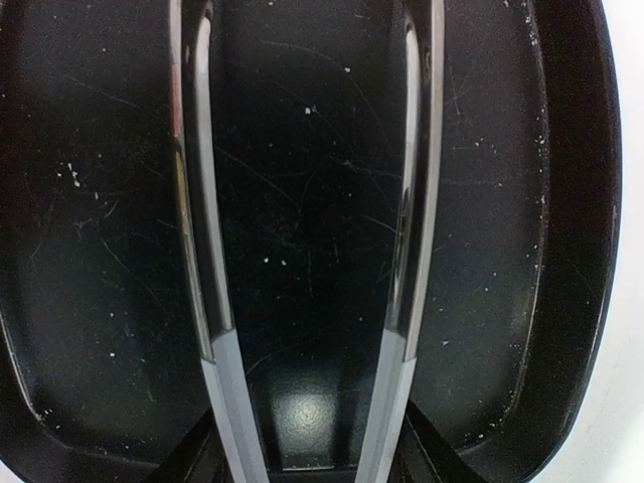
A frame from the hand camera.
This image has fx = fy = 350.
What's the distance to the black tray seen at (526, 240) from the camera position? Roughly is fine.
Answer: 105 mm
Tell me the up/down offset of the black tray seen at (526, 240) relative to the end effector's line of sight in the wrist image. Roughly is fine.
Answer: 42 mm up
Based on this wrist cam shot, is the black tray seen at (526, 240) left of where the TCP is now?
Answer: no
